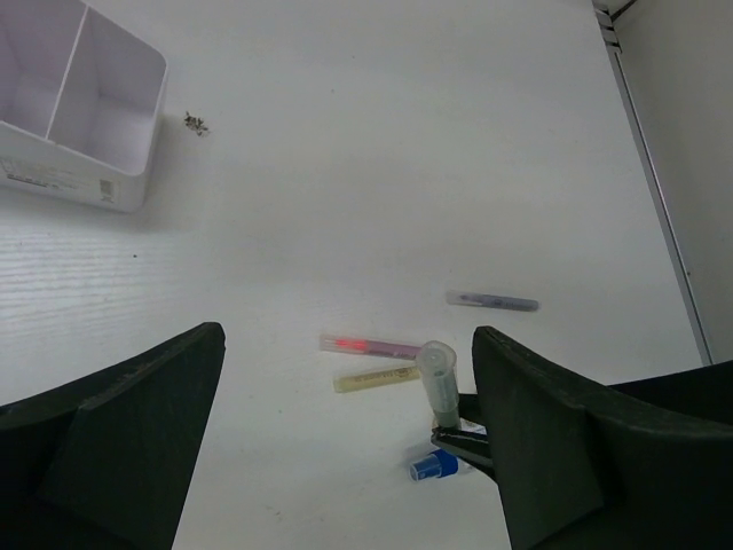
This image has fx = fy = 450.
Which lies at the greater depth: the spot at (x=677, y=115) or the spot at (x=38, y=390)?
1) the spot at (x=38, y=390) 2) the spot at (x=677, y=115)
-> 2
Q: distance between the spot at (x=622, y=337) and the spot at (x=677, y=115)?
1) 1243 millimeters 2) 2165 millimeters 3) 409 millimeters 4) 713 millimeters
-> 3
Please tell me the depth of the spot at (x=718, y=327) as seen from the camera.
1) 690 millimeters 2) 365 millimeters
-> 1
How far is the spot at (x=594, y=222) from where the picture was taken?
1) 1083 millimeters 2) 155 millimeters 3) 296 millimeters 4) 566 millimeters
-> 4
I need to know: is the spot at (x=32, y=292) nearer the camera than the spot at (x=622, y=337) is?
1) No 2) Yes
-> 2
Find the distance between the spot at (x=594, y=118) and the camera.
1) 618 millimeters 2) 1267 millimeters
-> 1
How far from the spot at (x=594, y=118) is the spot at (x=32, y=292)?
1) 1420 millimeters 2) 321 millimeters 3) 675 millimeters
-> 3
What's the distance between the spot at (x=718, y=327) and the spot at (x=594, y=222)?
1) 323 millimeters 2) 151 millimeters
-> 1
